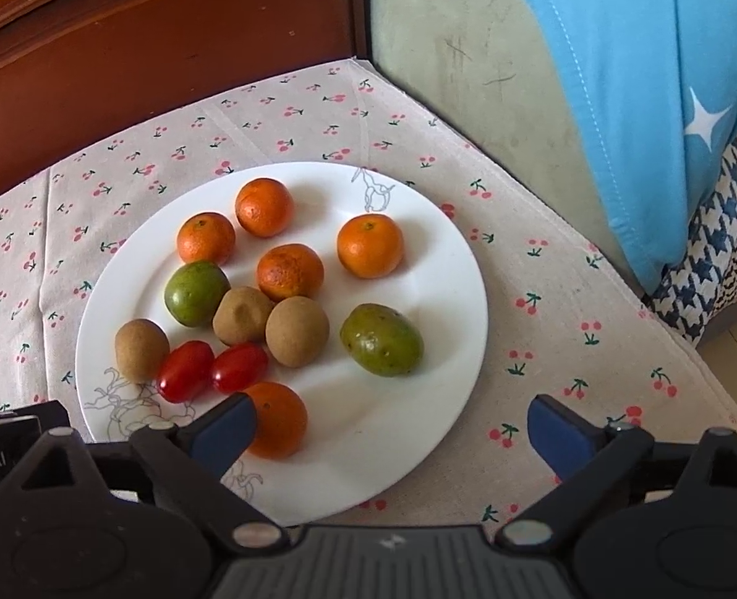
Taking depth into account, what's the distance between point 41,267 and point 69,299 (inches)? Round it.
About 2 in, straight-line.
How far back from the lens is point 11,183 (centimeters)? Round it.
It's roughly 33 cm from the lens.
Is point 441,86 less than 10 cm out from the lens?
no
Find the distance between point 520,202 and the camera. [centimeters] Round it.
24 cm, roughly.
